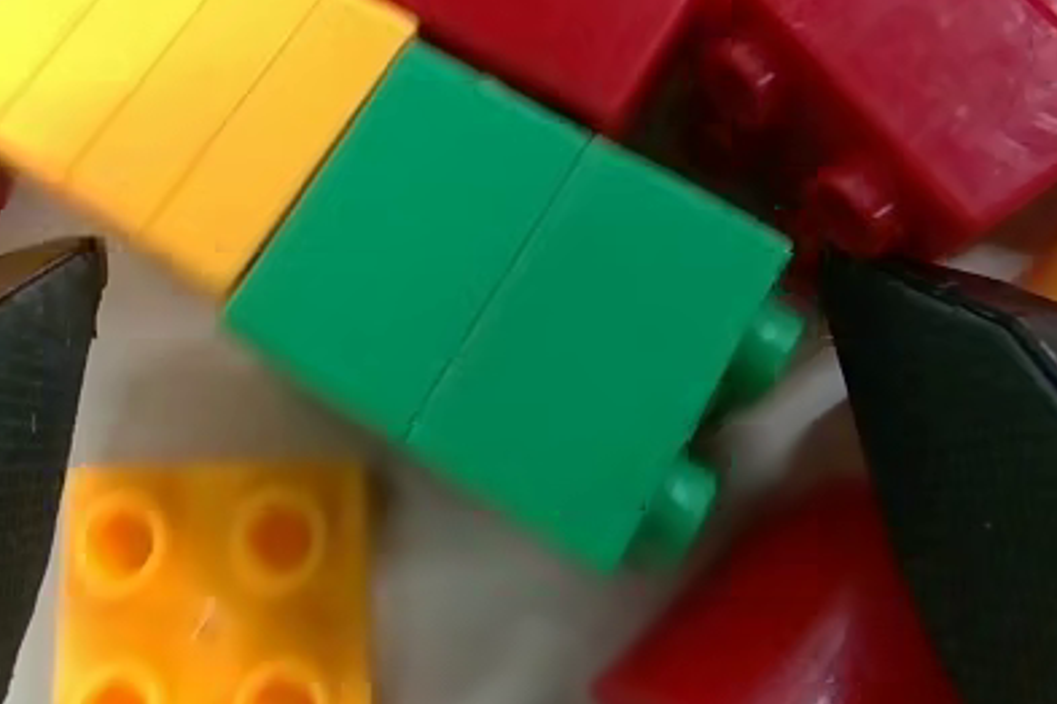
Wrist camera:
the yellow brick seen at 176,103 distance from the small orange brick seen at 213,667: 0.052 m
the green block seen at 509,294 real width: 0.019 m
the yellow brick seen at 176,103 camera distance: 0.099 m
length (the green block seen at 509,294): 0.031 m
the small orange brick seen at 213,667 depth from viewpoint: 0.095 m
